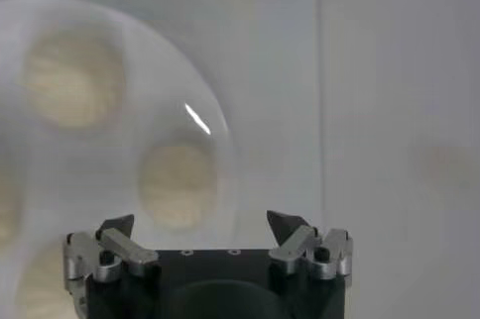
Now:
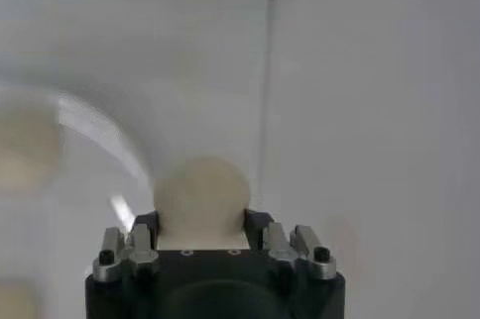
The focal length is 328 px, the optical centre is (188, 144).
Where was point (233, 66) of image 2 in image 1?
[262, 31]
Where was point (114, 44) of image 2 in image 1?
[151, 4]
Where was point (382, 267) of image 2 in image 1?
[430, 215]
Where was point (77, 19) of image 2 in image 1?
out of view
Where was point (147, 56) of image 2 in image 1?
[183, 19]
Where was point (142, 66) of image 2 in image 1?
[179, 29]
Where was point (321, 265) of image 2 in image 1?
on the gripper
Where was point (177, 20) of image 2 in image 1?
out of view
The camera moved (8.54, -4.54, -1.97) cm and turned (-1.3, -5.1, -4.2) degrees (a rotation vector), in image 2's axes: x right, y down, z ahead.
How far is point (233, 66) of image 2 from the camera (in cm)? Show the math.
In image 1: (262, 31)
Lens distortion: small
With the camera's turn undone = (262, 31) rotated by (1.3, 5.1, 4.2) degrees = (303, 27)
Shift in x = 303 − 233 = 70 px
Pixels from centre = 303 − 188 = 115 px
Depth = (focal length × move right − pixels from centre × move ahead) / shift = (328 × 8.54 − 115 × (-1.97)) / 70 = (2801.12 − (-226.55)) / 70 = 3027.67 / 70 = 43.3 cm
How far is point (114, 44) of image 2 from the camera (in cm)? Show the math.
In image 1: (151, 4)
Lens distortion: small
With the camera's turn undone = (151, 4) rotated by (1.3, 5.1, 4.2) degrees = (191, -5)
Shift in x = 191 − 114 = 77 px
Pixels from centre = 191 − 188 = 3 px
Depth = (focal length × move right − pixels from centre × move ahead) / shift = (328 × 8.54 − 3 × (-1.97)) / 77 = (2801.12 − (-5.91)) / 77 = 2807.03 / 77 = 36.5 cm
